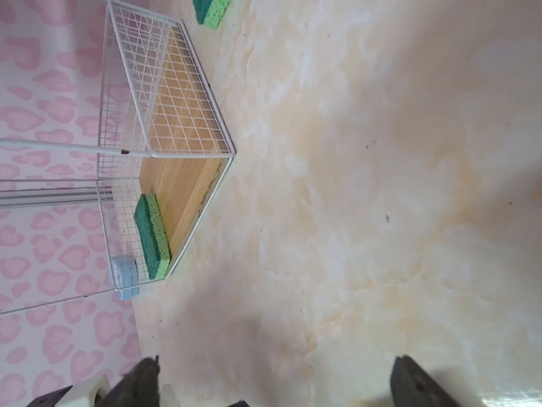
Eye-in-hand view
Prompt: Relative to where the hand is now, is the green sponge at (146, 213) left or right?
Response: left

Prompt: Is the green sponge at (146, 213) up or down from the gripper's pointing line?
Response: down

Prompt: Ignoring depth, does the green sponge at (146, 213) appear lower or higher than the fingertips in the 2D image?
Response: higher

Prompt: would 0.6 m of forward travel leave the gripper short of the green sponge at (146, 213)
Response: nope

